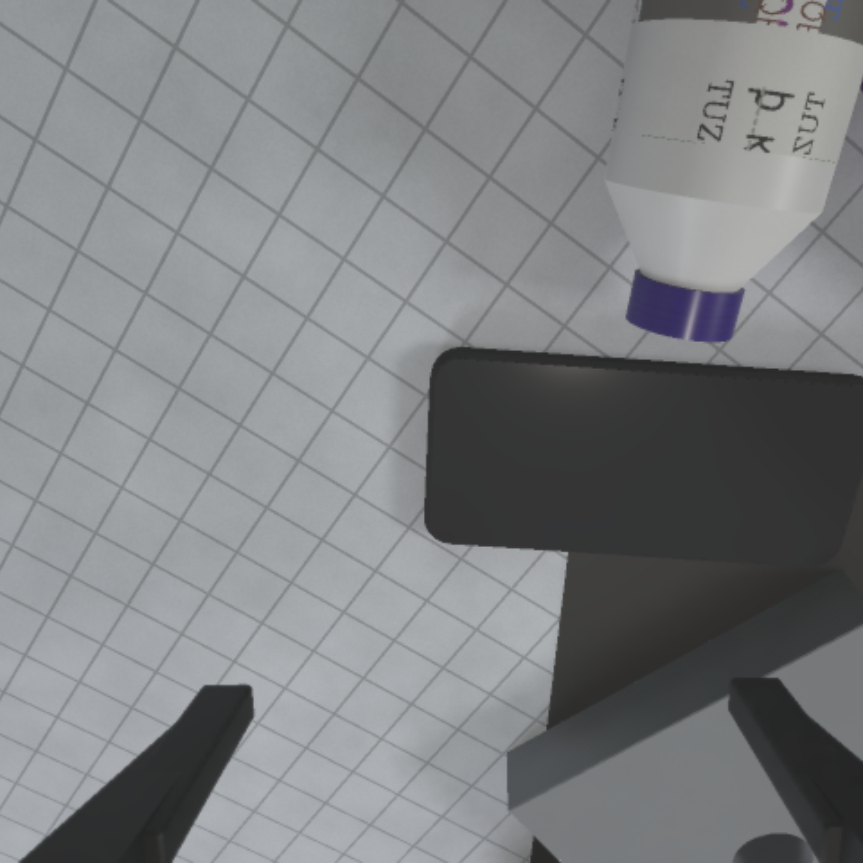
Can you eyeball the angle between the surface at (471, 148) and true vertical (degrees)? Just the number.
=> 90
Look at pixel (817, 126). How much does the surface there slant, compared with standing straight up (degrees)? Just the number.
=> 62
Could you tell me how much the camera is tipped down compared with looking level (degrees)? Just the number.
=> 66
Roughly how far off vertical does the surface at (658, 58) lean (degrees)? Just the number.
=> 34
